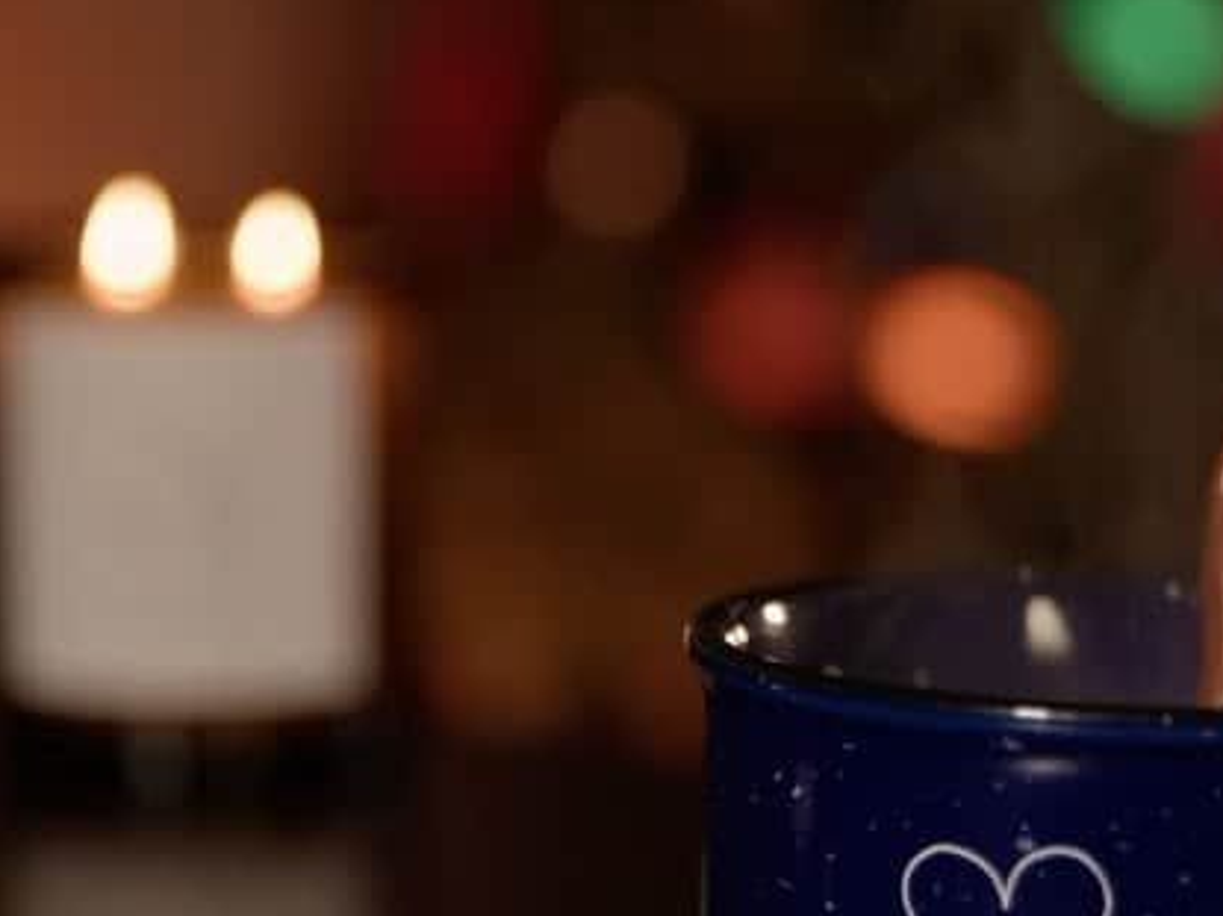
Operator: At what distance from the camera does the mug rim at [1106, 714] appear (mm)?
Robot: 550 mm
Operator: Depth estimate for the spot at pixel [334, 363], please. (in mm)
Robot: 955 mm
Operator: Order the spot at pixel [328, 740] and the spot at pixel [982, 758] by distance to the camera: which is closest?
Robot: the spot at pixel [982, 758]
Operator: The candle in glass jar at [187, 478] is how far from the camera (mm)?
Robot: 943 mm
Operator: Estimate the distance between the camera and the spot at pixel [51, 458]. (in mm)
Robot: 941 mm
